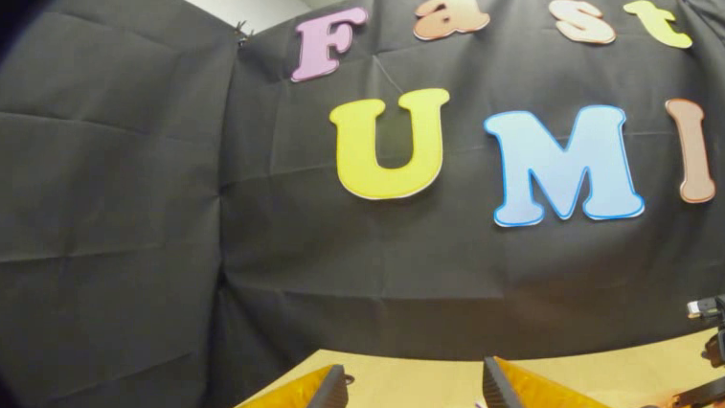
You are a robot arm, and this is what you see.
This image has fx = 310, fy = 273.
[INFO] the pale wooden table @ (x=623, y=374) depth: 36 cm
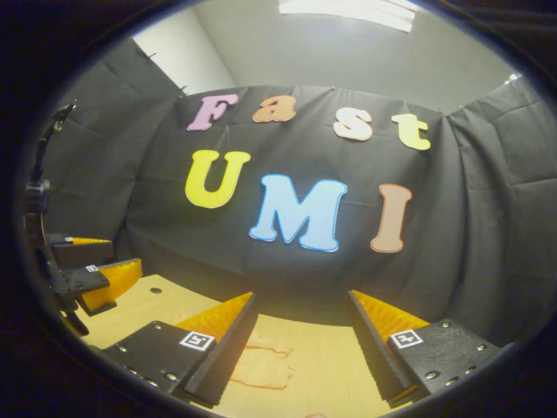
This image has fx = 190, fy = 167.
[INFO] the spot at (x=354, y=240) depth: 62 cm
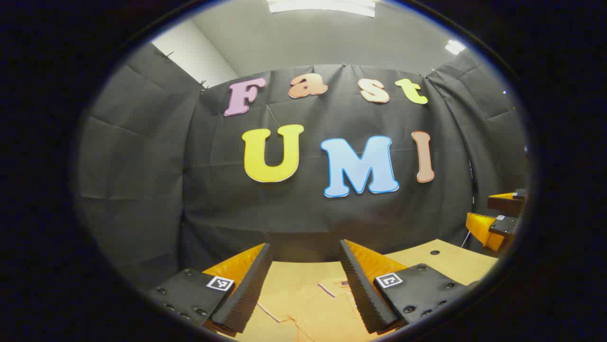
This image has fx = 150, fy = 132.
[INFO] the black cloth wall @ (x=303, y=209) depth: 69 cm
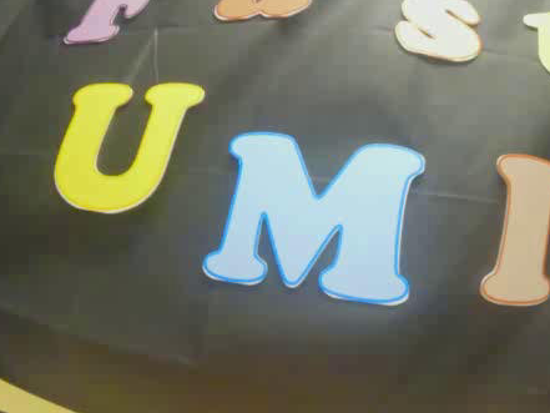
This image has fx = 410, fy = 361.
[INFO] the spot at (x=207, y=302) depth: 63 cm
